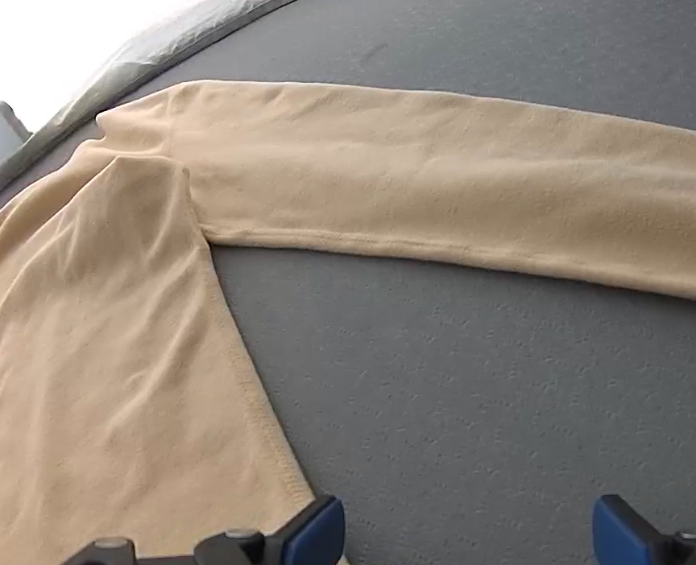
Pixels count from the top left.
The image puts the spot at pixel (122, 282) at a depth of 32 cm.
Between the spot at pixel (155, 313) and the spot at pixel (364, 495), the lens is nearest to the spot at pixel (364, 495).
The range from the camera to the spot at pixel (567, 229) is 21 cm.
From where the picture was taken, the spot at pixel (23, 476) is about 26 cm away.
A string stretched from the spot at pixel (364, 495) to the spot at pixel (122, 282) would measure 20 cm.
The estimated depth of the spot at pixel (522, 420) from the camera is 18 cm.
